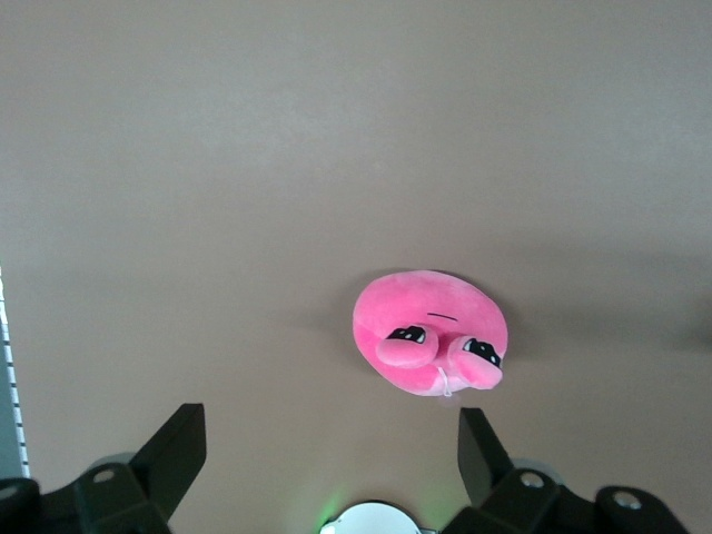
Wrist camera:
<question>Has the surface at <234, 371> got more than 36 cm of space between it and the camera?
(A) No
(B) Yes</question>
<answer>(B)</answer>
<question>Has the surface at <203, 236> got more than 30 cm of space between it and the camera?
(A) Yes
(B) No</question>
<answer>(A)</answer>
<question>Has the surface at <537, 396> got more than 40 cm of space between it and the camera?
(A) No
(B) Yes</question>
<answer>(B)</answer>
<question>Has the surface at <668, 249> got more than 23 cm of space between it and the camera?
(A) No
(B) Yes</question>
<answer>(B)</answer>
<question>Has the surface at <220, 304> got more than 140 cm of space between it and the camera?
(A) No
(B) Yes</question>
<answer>(A)</answer>
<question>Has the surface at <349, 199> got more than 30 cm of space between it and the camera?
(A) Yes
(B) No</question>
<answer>(A)</answer>
